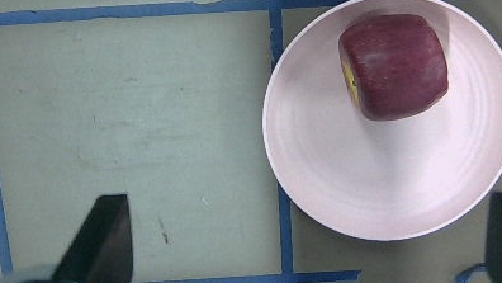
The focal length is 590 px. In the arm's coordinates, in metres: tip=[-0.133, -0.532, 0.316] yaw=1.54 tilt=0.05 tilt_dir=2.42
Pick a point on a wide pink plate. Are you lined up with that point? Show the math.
Wide pink plate: pixel (394, 180)
Spot straight below the gripper: (276, 48)
Error right in the picture ≈ 0.096 m
Error up in the picture ≈ -0.111 m
Picture right, in the arm's axes = (cos(yaw), sin(yaw)) = (cos(1.54), sin(1.54)) = (0.031, 1.000)
Picture up, in the arm's axes = (-sin(yaw), cos(yaw)) = (-1.000, 0.031)
Move = error right × picture right + error up × picture up = 0.096 × (0.031, 1.000) + (-0.111) × (-1.000, 0.031) = (0.114, 0.093) m
Target = tip + move = (-0.133, -0.532) + (0.114, 0.093) = (-0.019, -0.439) m
Distance to move = √(0.114² + 0.093²) = 0.147 m
Lined up (within 0.02 m)? 0.147 ≥ 0.02, so no
